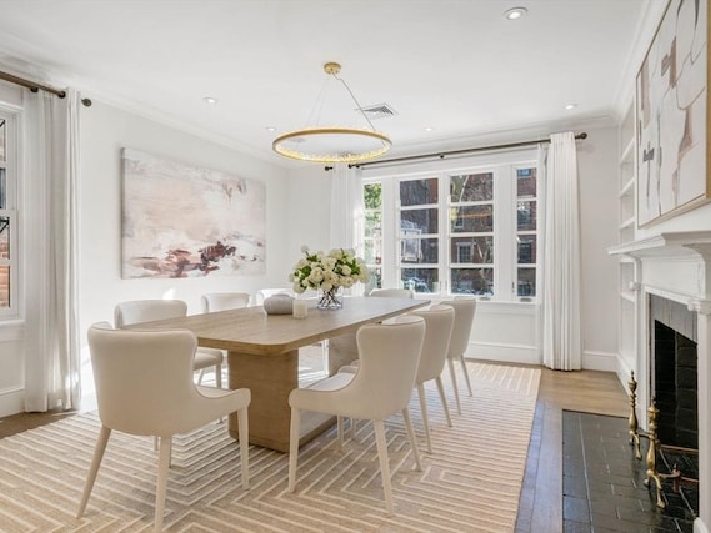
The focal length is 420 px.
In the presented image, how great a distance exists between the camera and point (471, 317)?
10.9ft

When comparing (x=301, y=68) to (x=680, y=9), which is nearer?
(x=680, y=9)

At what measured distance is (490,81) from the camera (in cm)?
366

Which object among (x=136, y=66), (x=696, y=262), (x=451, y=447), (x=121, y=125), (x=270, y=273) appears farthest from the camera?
(x=270, y=273)

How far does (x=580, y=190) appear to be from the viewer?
474cm

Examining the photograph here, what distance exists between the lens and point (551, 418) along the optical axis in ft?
10.6

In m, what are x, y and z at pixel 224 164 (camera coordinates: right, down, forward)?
(-1.63, -1.27, 5.20)

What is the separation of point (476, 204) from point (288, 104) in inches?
103

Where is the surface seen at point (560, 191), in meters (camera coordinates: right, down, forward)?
(2.24, -0.82, 4.70)

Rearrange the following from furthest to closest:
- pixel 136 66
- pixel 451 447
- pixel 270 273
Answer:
pixel 270 273, pixel 136 66, pixel 451 447

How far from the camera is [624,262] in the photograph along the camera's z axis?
4370 millimetres

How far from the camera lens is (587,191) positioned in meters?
4.72

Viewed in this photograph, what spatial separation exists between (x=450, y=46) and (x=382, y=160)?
8.77 ft

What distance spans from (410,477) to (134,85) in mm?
3778

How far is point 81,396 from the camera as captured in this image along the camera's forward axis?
356cm

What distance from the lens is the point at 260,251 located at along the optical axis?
5.80 meters

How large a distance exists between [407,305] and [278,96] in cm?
227

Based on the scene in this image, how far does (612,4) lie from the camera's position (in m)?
2.60

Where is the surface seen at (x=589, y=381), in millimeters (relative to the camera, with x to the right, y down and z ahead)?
(2309, 1138, 4264)

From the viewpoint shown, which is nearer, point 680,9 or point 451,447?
point 680,9

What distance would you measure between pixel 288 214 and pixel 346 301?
2.94m

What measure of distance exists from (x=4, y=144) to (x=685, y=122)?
441cm

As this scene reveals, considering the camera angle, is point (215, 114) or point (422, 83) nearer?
point (422, 83)
